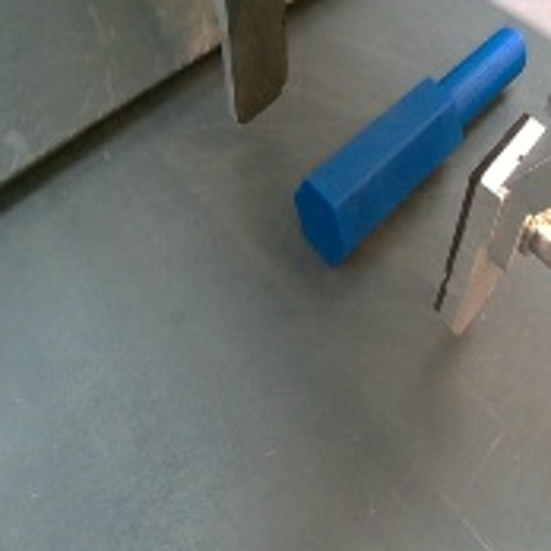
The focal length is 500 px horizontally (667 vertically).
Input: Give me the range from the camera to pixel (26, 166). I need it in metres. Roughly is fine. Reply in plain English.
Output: From where the picture was taken, pixel (26, 166) is about 0.16 m away.
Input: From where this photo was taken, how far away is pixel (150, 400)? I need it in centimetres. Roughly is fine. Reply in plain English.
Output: The camera sees pixel (150, 400) at a depth of 13 cm.
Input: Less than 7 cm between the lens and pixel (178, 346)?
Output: no
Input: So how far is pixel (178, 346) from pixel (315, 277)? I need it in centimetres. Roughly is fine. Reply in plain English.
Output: From pixel (178, 346) to pixel (315, 277) it is 4 cm.
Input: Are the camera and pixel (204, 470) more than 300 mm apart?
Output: no
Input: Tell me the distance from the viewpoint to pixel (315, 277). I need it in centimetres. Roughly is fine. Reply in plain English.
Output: In this image, the depth of pixel (315, 277) is roughly 15 cm.
